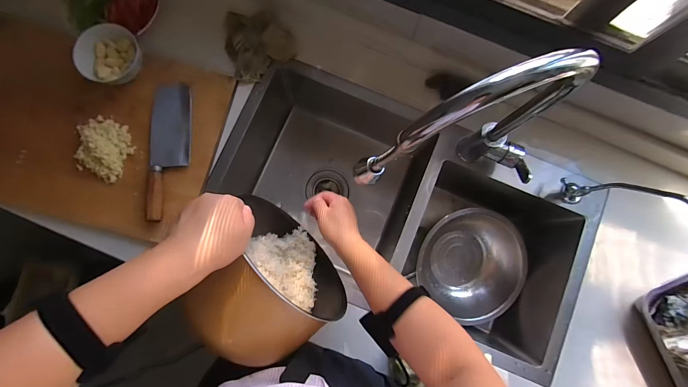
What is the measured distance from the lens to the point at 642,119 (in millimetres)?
574

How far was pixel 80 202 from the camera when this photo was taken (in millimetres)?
588

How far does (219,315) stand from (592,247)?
26.96 inches

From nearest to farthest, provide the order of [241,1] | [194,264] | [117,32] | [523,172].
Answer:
[194,264] < [523,172] < [117,32] < [241,1]

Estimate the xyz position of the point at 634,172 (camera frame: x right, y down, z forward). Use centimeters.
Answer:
(68.0, -4.9, 74.4)

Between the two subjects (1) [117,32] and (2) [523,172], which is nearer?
(2) [523,172]

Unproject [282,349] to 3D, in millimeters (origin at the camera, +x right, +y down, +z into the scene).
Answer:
(-81, 205, 419)

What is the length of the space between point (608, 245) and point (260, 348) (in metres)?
0.67

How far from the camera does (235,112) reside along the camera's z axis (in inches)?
25.17

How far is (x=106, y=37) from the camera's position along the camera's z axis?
23.48 inches

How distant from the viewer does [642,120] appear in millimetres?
577

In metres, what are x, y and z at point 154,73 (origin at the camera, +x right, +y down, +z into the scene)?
(-0.369, -0.233, 0.619)

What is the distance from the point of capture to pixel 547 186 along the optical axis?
67.1 centimetres

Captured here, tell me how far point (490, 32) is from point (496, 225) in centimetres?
41.7

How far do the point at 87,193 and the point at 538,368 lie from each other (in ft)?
2.96

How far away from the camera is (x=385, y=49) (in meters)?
0.67

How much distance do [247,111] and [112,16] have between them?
11.95 inches

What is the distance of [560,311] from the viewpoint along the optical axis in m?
0.61

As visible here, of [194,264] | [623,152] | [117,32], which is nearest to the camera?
[194,264]

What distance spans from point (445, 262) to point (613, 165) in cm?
46.7

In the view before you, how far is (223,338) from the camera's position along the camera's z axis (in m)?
0.38

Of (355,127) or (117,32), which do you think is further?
(355,127)
